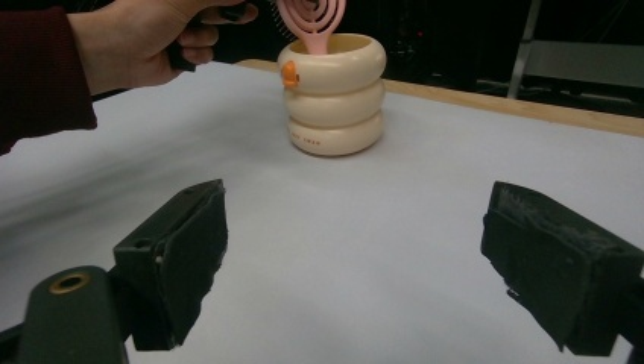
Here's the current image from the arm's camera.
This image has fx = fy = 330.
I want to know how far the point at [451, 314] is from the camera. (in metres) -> Looks like 0.184 m.
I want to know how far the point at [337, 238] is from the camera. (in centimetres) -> The point at [337, 238] sits about 23.9 cm away.
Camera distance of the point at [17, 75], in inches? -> I'd say 8.4 in.
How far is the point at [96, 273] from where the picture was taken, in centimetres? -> The depth is 6.3 cm.
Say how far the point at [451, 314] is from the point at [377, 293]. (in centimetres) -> Estimated: 4.3 cm.
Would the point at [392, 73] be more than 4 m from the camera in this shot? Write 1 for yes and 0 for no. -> 0
